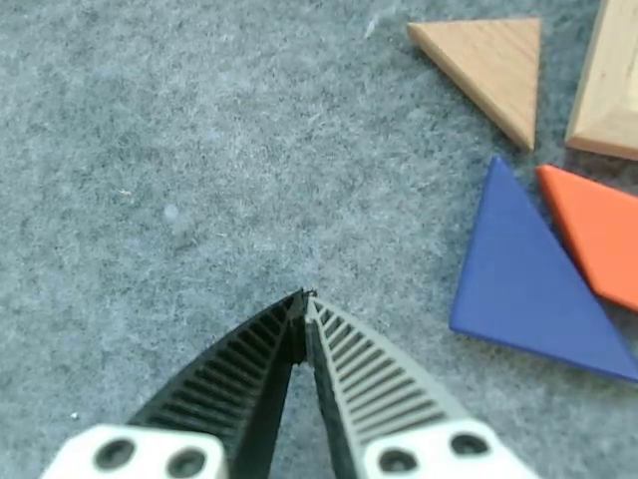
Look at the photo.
1. Is the orange parallelogram at (598, 235) at a shallower depth than point (137, 117)?
yes
2. Is point (191, 191) at a shallower depth than point (519, 121)?
no
3. What's the z-distance of point (526, 367) from the camera, in centimeters? Roughly is fine.
12
4. Depth estimate for point (434, 330), please. (in centimeters) Roughly is fine.
13
5. does point (289, 22) exceed 6 centimetres in distance from the camera
yes
